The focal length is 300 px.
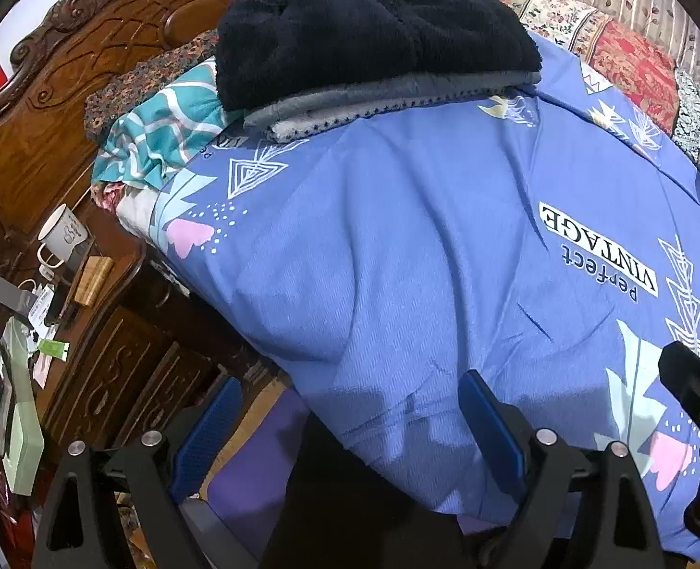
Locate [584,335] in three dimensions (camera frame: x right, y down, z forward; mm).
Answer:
(198, 40, 190)

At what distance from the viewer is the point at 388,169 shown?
1.034 feet

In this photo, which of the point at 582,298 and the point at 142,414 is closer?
the point at 582,298

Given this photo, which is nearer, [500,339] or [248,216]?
[500,339]

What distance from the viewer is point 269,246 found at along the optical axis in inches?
11.67

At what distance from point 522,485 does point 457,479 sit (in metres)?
0.14

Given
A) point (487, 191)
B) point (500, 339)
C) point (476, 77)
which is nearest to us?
point (500, 339)

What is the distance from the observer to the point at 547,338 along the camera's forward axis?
0.19 meters

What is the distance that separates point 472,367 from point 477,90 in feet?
1.48

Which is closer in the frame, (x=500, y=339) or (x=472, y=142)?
(x=500, y=339)

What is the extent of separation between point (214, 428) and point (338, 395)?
0.448 ft

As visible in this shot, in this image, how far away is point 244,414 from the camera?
0.80 meters

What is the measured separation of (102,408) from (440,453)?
546mm

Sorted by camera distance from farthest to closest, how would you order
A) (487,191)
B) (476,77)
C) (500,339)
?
(476,77) > (487,191) > (500,339)

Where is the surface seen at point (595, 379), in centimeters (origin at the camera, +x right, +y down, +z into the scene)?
(20.0, 7.4, 17.0)

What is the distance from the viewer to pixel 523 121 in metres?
0.34

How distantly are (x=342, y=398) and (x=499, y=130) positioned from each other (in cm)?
38.9

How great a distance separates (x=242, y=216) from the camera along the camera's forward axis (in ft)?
1.08

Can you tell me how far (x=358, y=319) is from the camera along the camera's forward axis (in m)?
0.22

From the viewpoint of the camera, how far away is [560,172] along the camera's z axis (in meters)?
0.29

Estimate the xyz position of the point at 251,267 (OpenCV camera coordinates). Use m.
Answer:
(-0.100, -0.018, 0.291)

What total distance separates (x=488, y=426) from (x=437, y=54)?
44.8 centimetres

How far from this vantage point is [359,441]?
7.64 inches
